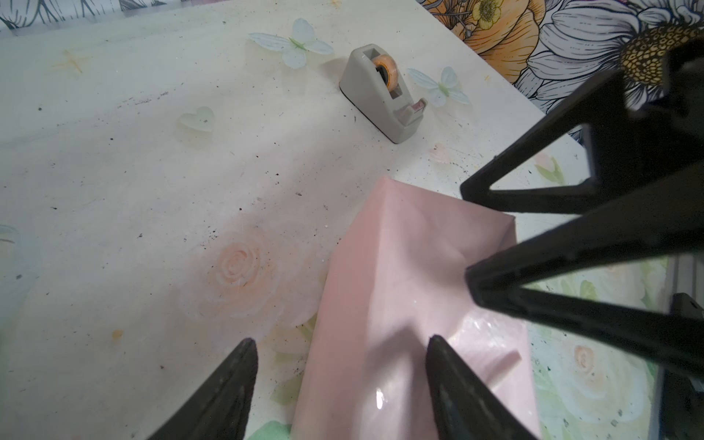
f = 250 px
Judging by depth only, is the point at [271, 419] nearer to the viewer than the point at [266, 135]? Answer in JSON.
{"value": true}

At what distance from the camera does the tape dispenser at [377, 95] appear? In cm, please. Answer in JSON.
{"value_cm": 30.9}

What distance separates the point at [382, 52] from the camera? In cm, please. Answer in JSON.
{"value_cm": 32.1}

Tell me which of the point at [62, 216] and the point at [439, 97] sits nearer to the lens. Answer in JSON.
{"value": "point at [62, 216]"}

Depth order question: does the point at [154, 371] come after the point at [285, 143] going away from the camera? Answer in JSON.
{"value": false}

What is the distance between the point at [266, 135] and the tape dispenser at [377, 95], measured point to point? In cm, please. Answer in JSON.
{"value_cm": 14.3}

